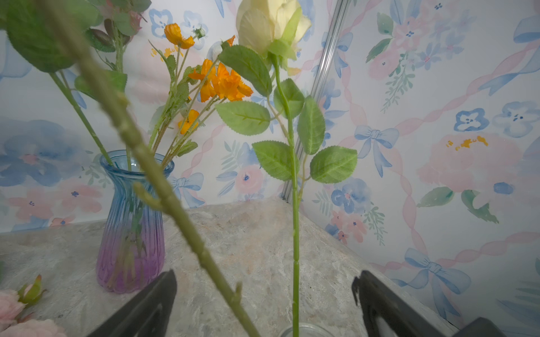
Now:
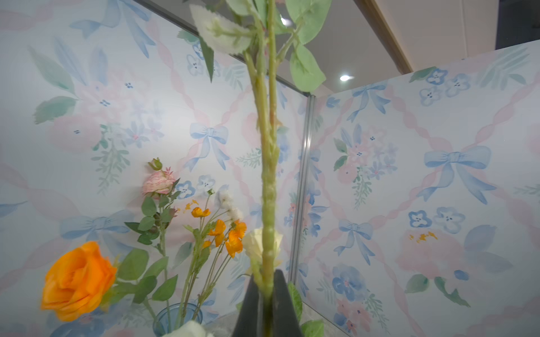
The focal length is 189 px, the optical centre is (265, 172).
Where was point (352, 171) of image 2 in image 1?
[392, 60]
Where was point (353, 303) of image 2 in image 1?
[350, 215]
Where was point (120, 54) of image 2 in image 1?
out of view
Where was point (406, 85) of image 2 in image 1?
out of view
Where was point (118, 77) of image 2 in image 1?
out of view
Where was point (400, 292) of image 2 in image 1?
[411, 205]
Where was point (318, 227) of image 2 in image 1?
[328, 136]
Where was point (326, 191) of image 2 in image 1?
[349, 91]
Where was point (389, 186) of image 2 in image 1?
[441, 78]
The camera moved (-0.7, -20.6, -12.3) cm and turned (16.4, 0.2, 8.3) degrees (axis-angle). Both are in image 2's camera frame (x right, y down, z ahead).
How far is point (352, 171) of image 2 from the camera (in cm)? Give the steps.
Same point in image 1: (392, 60)
Lens distortion: small, but non-square pixels can throw off triangulation
Depth ≈ 82.4 cm
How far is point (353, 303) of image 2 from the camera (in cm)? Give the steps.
Same point in image 1: (350, 215)
Lens distortion: small, but non-square pixels can throw off triangulation
Depth ≈ 78.7 cm
